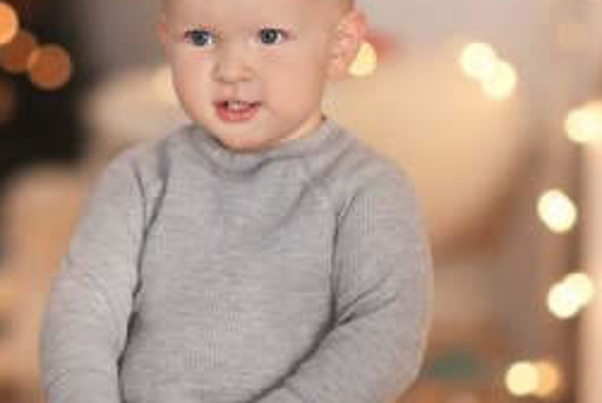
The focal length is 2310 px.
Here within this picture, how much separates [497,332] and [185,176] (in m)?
2.31

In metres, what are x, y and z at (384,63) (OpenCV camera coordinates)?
(0.14, -0.23, 3.81)

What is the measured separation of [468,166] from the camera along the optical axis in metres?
3.72

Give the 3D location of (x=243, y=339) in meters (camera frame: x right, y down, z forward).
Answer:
(-0.04, 0.10, 1.66)

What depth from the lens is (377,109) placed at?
143 inches

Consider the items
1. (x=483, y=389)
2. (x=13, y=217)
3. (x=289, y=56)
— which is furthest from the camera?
(x=13, y=217)

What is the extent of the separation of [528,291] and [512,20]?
47 cm

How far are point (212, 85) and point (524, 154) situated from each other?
2.23m

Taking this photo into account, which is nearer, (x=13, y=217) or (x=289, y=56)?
(x=289, y=56)

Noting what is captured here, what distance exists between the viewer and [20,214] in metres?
4.50

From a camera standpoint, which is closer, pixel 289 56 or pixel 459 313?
pixel 289 56

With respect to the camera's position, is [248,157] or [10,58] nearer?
[248,157]

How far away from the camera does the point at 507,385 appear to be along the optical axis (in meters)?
3.80

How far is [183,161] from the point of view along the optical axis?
1.71m

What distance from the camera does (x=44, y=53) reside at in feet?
16.8

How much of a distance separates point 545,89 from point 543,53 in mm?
63

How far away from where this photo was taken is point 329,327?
5.51 feet

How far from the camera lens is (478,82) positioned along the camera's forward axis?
12.3ft

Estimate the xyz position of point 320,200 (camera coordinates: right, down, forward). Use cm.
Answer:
(1, 0, 167)

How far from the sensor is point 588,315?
367cm

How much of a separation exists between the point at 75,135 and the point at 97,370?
11.4ft

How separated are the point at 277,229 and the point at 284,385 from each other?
0.12 meters

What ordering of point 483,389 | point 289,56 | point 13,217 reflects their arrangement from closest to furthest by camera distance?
point 289,56 → point 483,389 → point 13,217
